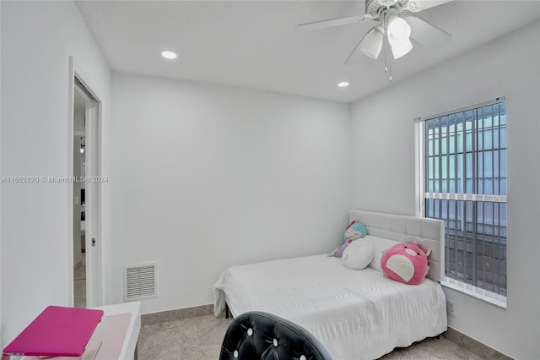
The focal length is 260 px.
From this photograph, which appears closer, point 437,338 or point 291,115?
point 437,338

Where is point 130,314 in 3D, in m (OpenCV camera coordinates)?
(-0.81, 0.78, 1.47)

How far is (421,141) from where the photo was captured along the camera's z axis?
2795mm

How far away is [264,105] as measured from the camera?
325 cm

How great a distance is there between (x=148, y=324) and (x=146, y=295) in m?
0.29

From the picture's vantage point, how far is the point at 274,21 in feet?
6.06

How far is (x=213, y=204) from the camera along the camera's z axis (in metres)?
2.98

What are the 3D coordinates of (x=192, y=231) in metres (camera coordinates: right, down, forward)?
(-0.87, 0.59, 2.89)

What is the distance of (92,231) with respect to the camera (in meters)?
2.21

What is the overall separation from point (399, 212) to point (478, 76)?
1.50 meters

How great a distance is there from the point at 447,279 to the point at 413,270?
1.52ft

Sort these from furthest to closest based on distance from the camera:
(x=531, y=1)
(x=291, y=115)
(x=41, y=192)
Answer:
(x=291, y=115)
(x=531, y=1)
(x=41, y=192)

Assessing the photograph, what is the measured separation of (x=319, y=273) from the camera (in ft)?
8.80

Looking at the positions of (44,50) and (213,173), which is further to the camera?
(213,173)

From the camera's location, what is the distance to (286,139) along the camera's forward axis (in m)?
3.37

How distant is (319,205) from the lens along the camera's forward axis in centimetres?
353

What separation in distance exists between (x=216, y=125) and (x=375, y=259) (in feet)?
7.73

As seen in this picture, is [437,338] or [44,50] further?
[437,338]

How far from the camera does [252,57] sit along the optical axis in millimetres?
2379

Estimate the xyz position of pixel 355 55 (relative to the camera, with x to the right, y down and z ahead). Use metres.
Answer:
(0.61, -0.89, 1.83)

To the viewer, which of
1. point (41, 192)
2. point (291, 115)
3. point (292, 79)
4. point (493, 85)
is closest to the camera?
point (41, 192)

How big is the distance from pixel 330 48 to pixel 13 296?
2.51m

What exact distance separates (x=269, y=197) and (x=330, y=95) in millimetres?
1590
